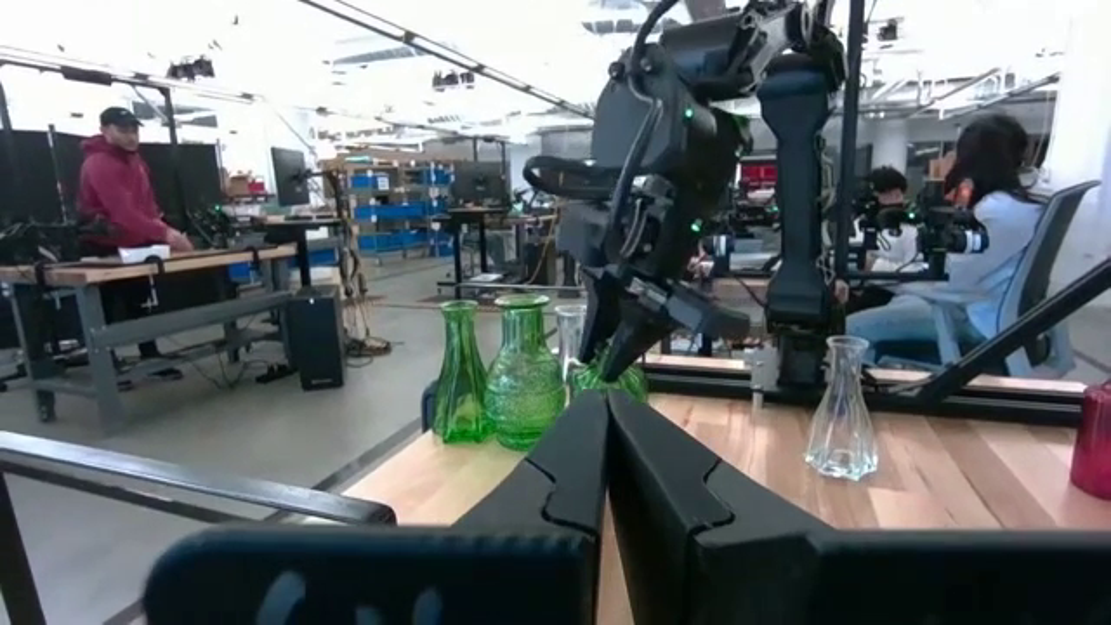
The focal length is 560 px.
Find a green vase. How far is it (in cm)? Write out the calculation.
Position in the image: (526, 396)
Edges: (488, 371), (559, 371)
Size in the image = 559 - 488 = 71 px
Physical size: about 6.5 cm
Depth = focal length * physical size / size in the image = 560 * 6.5 / 71 = 51.3 cm
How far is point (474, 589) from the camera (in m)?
0.04
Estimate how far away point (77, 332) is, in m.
3.04
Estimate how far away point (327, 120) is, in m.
5.13
